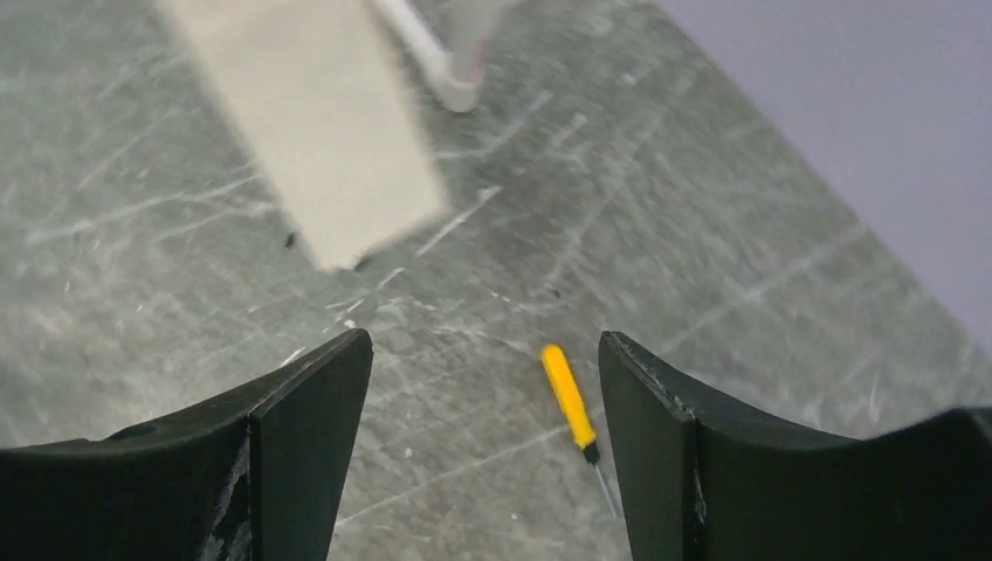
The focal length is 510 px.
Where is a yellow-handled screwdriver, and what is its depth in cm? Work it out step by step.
Pixel: (552, 355)
Endpoints: (547, 344), (616, 516)
Size in the image = sqrt((616 - 547)^2 + (516 - 344)^2) = 185 px
Physical size ≈ 15.2 cm
Depth = focal length * physical size / size in the image = 510 * 15.2 / 185 = 41.9 cm
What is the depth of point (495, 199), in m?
0.456
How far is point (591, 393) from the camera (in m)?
0.434
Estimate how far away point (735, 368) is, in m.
0.464
